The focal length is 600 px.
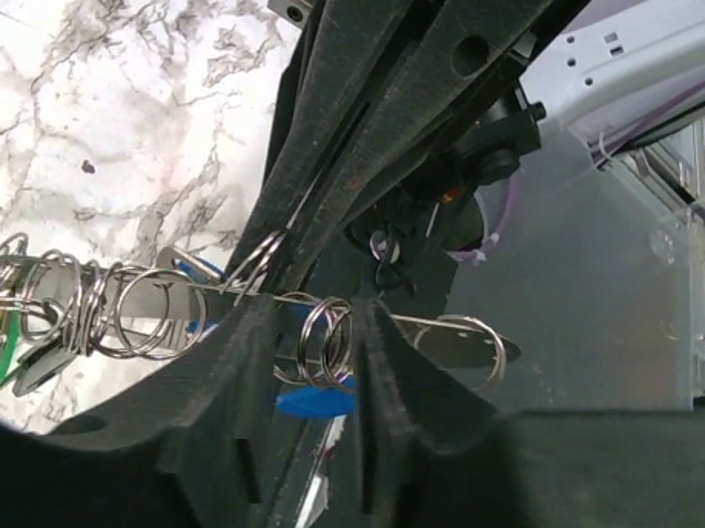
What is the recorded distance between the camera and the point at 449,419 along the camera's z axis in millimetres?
77

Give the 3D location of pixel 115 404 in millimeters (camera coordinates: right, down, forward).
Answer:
(-32, 19, 82)

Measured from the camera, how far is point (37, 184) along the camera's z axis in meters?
0.360

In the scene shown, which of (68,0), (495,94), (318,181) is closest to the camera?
(318,181)

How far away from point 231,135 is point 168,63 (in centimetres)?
7.1

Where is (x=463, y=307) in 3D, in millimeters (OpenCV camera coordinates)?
(99, 39, 547)

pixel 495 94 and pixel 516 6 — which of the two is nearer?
pixel 516 6

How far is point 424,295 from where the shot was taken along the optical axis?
52.3 centimetres

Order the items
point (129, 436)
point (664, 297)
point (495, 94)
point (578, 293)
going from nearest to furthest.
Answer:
point (129, 436), point (495, 94), point (578, 293), point (664, 297)

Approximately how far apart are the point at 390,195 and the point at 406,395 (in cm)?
44.6

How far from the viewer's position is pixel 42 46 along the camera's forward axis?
0.388m

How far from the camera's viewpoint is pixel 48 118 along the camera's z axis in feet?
1.234

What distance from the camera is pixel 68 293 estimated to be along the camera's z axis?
0.154 meters

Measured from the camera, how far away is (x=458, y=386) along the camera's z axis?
91mm

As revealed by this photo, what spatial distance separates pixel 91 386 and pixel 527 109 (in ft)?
1.121

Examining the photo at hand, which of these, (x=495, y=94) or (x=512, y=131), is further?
(x=512, y=131)

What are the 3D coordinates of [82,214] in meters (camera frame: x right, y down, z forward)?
(-0.169, -0.031, 0.371)

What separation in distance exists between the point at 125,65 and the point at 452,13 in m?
0.353

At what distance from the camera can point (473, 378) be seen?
0.508 meters

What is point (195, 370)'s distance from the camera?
97 mm

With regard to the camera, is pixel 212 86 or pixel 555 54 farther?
pixel 212 86
